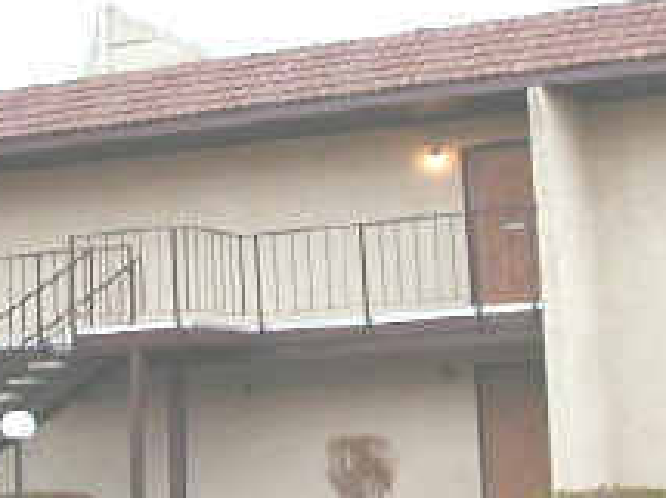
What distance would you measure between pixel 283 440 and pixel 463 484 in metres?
2.20

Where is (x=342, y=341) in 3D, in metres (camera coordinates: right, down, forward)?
(0.09, 1.01, 20.63)

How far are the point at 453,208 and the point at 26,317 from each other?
213 inches

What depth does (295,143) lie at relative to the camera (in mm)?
22128

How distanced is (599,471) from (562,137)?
3.49 meters

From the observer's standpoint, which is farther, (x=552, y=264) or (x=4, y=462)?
(x=4, y=462)

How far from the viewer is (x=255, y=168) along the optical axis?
22.3 metres

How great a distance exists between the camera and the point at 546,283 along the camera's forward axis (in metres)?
19.5

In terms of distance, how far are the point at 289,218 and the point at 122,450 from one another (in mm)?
3544

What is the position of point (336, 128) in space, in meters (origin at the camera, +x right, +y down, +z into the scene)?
(0.03, -1.38, 21.76)

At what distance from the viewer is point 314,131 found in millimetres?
21853

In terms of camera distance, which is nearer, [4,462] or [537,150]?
[537,150]

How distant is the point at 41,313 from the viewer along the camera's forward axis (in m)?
22.6

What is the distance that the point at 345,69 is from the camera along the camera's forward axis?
2125 centimetres

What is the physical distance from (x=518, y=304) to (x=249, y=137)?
3.93 metres

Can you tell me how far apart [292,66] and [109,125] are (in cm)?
223

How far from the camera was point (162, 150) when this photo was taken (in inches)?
887

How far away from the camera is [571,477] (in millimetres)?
19118

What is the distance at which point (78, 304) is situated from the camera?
22175 millimetres

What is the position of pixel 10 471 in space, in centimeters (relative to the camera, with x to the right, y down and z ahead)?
(-395, 275, 2301)
